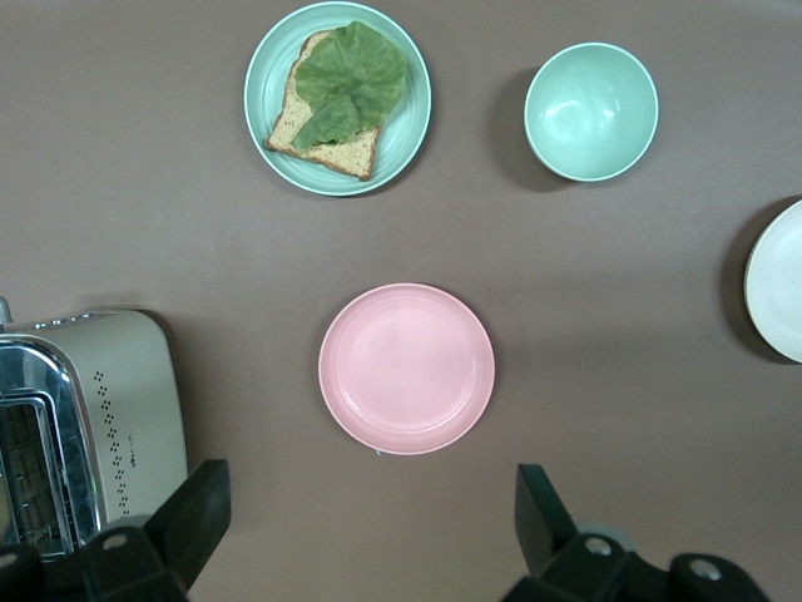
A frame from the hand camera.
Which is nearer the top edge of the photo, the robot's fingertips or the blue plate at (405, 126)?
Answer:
The blue plate at (405, 126) is nearer the top of the photo than the robot's fingertips.
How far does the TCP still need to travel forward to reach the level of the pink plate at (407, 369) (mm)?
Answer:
The forward offset of the pink plate at (407, 369) from the gripper's fingertips along the approach axis is 400 mm.
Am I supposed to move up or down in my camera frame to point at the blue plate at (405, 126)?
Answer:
To point straight at the blue plate at (405, 126), the robot's hand shifts in its camera picture up.
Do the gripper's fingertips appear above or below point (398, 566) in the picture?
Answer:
The gripper's fingertips appear above point (398, 566) in the picture.
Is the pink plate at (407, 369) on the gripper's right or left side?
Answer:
Relative to the gripper, the pink plate at (407, 369) is on the right.
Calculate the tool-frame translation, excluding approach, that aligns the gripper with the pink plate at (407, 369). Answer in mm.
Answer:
To line the gripper up with the pink plate at (407, 369) in its own frame, it should move 13 mm to the right and 46 mm down.
